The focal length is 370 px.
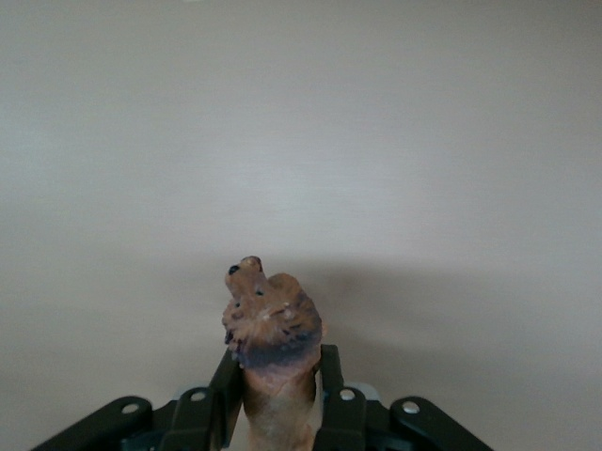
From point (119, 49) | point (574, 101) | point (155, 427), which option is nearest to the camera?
point (155, 427)

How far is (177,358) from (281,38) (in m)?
0.222

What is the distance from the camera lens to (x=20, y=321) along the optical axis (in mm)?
251

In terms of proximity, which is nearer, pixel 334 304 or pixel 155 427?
pixel 155 427

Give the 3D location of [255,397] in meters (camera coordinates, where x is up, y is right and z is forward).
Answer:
(-0.062, -0.018, 0.134)

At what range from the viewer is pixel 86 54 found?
0.804ft

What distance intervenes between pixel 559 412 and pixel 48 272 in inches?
13.61

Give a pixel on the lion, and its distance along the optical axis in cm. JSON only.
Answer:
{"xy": [272, 329], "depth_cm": 11.8}

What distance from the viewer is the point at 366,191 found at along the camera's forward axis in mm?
232

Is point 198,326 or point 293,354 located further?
point 198,326

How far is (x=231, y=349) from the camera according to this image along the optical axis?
122 millimetres

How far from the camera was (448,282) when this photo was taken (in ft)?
0.752

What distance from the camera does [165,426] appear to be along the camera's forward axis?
106mm

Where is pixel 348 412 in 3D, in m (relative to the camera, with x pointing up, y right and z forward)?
(-0.055, 0.013, 0.108)

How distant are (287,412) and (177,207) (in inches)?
6.12

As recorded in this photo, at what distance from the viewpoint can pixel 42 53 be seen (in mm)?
247

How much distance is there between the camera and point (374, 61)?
0.231 m

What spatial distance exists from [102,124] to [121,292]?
11.5 cm
